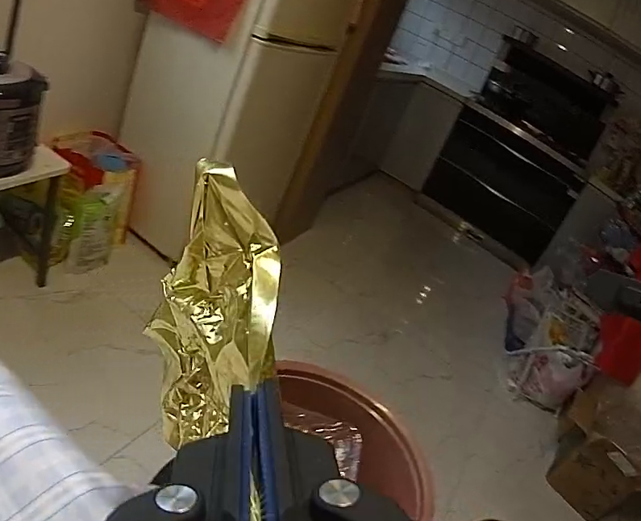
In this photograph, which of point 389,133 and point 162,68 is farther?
point 389,133

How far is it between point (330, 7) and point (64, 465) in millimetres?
1505

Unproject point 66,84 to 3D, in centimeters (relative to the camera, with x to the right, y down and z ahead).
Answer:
(-83.2, -60.5, 143.8)

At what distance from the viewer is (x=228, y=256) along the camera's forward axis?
0.152 metres

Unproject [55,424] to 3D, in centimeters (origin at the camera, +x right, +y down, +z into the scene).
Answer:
(-18.0, 11.4, 29.4)

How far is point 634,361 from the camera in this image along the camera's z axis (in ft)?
5.024

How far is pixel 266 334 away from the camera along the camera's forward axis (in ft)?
0.438

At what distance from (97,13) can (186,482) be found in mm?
1709

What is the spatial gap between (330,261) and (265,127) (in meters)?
0.798

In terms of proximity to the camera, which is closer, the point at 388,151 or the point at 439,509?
the point at 439,509

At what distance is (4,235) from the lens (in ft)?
4.419

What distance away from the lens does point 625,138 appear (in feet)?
9.344

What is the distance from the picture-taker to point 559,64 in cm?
295.8

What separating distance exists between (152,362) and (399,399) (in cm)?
82.4

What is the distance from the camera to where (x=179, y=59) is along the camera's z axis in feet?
4.630

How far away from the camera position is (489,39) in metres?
3.145

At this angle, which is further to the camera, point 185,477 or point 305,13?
point 305,13

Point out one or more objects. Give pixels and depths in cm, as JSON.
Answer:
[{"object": "gold foil wrapper", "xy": [221, 318], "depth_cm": 14.7}]
